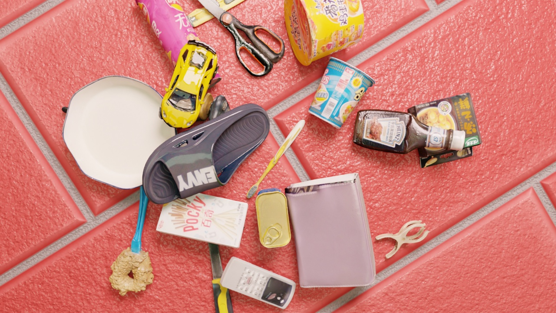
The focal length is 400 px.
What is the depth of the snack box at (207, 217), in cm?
74.9
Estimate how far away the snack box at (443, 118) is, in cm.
78.7
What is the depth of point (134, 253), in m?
0.751
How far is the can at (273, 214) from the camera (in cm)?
75.7
